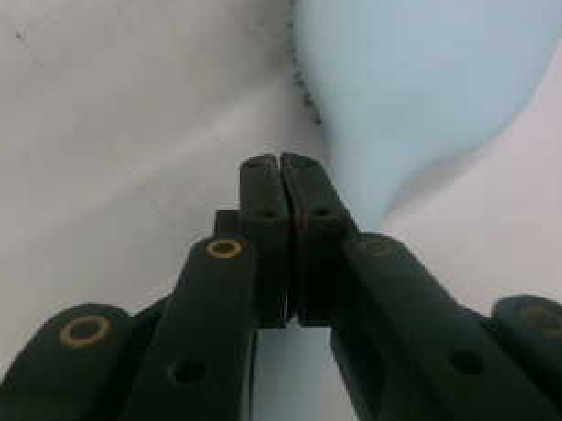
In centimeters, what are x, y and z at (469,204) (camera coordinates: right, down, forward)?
(6.7, -0.2, 14.6)

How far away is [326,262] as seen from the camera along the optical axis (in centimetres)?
8.4

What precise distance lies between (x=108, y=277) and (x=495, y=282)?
0.14 meters

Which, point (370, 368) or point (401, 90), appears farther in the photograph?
point (401, 90)

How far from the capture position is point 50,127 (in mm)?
122

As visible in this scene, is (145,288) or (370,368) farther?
(145,288)

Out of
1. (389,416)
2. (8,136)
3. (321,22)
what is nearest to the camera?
(389,416)

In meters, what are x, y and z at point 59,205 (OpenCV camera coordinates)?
(-0.071, -0.001, 0.122)

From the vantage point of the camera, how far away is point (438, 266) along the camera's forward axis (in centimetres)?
14.4

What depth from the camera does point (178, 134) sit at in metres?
0.13

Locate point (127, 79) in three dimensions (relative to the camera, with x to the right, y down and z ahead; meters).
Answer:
(-0.050, -0.042, 0.126)

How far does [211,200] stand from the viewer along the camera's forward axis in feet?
0.43

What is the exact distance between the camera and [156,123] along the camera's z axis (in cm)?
12.7

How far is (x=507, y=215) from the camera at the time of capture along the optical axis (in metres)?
0.15

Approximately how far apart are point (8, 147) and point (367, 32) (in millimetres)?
111

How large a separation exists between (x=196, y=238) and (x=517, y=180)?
117 mm

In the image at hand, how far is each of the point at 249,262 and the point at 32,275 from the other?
0.09 metres

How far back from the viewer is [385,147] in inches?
3.98

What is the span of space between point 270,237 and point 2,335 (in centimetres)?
10.0

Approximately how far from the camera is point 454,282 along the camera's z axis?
14.5 cm

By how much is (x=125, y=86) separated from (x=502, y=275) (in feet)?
0.48

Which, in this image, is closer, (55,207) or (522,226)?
(55,207)

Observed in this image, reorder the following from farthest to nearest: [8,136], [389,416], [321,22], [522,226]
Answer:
[522,226], [8,136], [321,22], [389,416]
